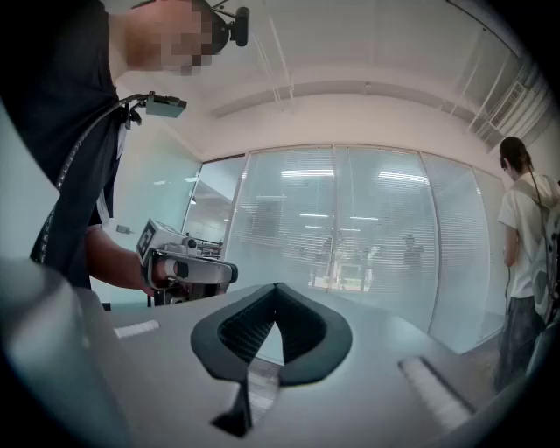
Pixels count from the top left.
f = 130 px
> Answer this for the image: point x=389, y=213 closer to the camera than point x=313, y=164? (yes/no)
Yes
> what is distance of point x=318, y=219 to the camera
(in centimeters) Tell me briefly.
I'd estimate 126 centimeters.
> What depth does the camera see point x=318, y=255 at in centimeters? Tell me briefly.
The depth is 116 centimeters.
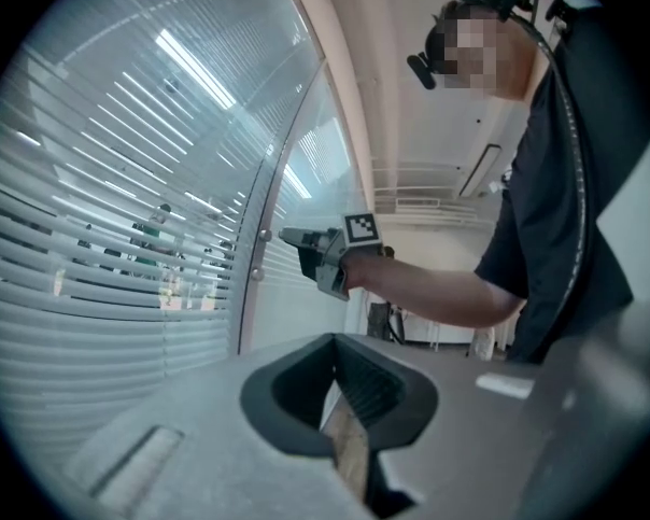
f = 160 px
> Answer this for the image: point x=440, y=150 closer to the camera than point x=282, y=300? (yes/no)
No
> what is distance of point x=326, y=198 to the camera
(in centimeters) Tell me briefly.
I'd estimate 88 centimeters.
> What depth does the camera see point x=304, y=263 at in centimeters? Tell me briefly.
The depth is 34 centimeters.
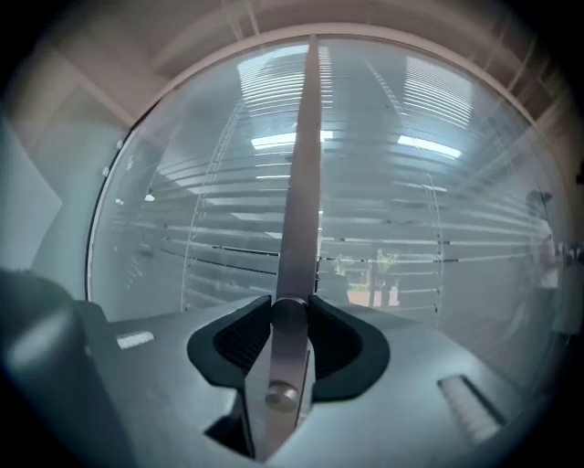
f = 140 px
> Answer this for the image: point x=203, y=249 closer to the camera than point x=286, y=265? (yes/no)
No
> what is distance of point x=307, y=121 to the camera
(in centimeters) Tell me briefly.
I'd estimate 13 centimeters.
> What depth does the camera see point x=192, y=249 at in centimeters? Tell me briefly.
The depth is 21 centimeters.
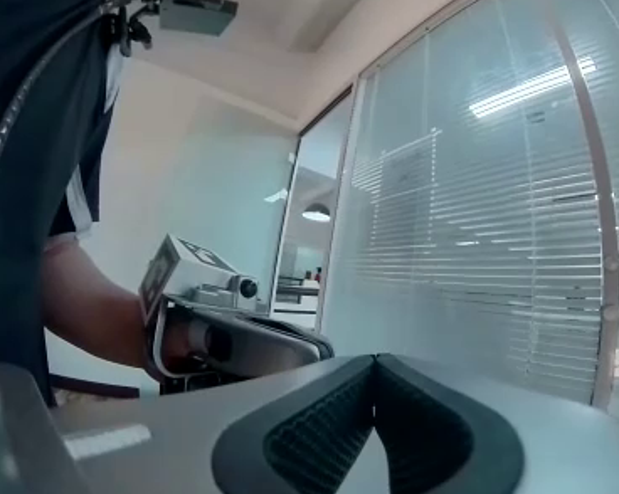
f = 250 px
> Answer this for the image: point x=365, y=74 closer to the camera than point x=264, y=224? (yes/no)
Yes
> what is distance of point x=569, y=178 to the camera
(in centimeters) Tell me briefly.
I'd estimate 38 centimeters.
> What depth does the camera see point x=335, y=323 at in centimeters? Tell me briefly.
The depth is 120 centimeters.
